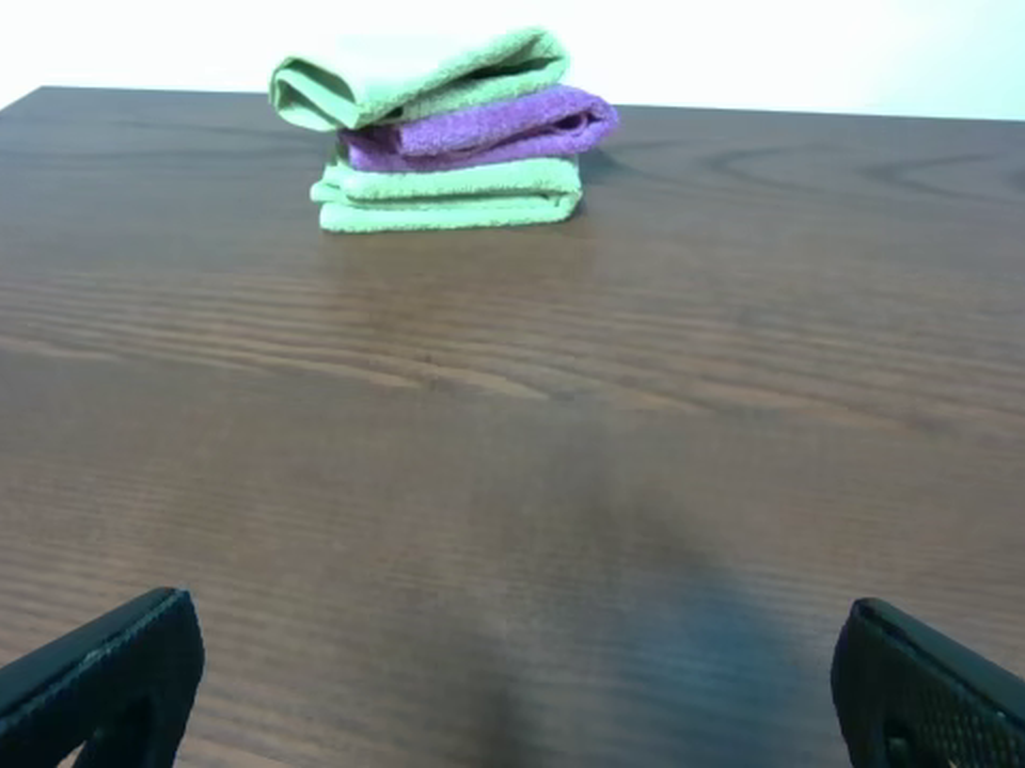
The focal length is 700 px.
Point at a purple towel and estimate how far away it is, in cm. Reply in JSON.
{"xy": [552, 124], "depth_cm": 42.3}
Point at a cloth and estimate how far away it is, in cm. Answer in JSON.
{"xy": [366, 82], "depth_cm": 35.2}
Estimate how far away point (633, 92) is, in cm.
58.3
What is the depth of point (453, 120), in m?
0.388
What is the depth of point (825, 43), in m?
0.540
